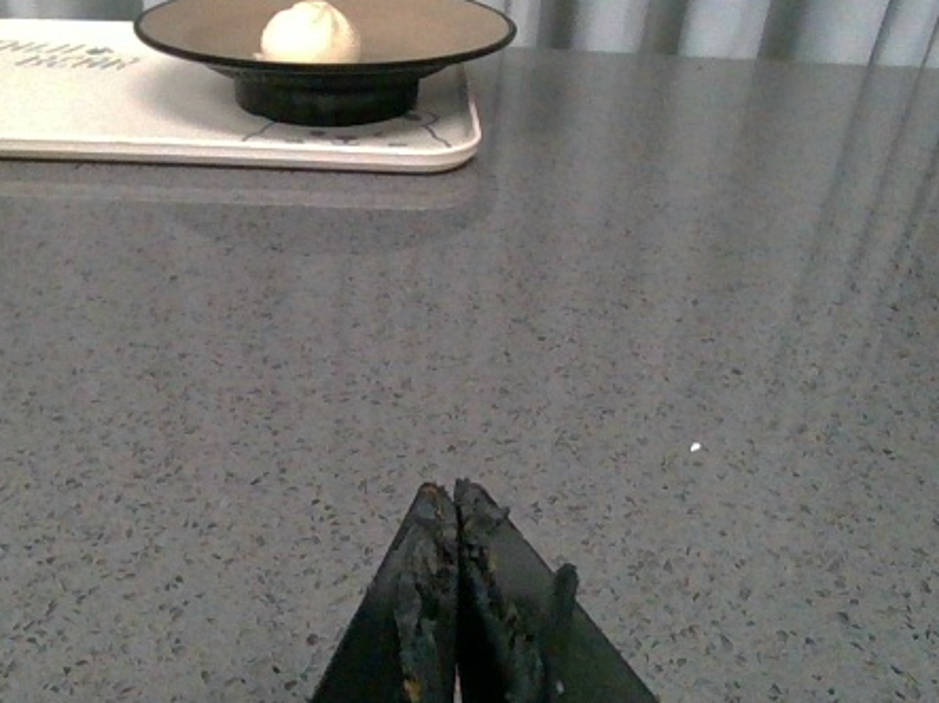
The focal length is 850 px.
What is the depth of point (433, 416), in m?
0.263
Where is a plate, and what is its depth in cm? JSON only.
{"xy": [414, 32], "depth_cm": 55.8}
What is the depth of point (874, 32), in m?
0.655
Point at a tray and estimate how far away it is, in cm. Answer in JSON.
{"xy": [18, 89], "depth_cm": 54.5}
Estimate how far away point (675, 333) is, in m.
0.308
